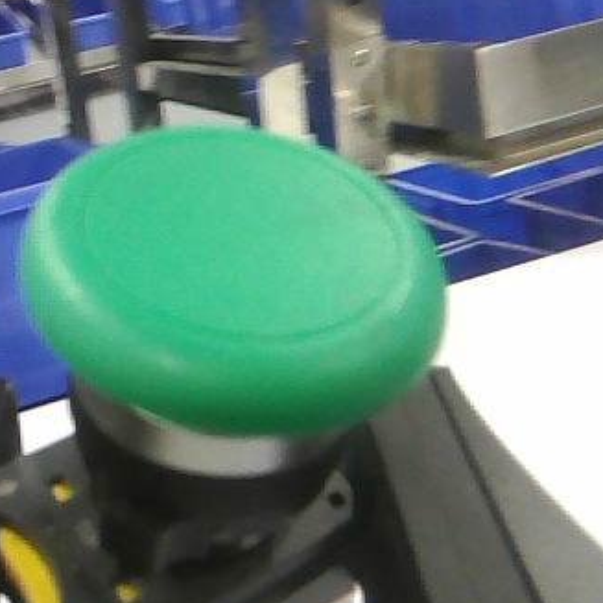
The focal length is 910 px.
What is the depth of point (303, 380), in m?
0.07
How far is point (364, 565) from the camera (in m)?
0.10
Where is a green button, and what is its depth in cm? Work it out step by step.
Pixel: (224, 275)
Edges: (23, 281), (443, 281)
Size in the image = 443 − 23 = 420 px
Real size ≈ 3.6 cm
Distance from the camera = focal length × real size ÷ size in the image = 910 × 3.6 ÷ 420 = 7.8 cm
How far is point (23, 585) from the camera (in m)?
0.09
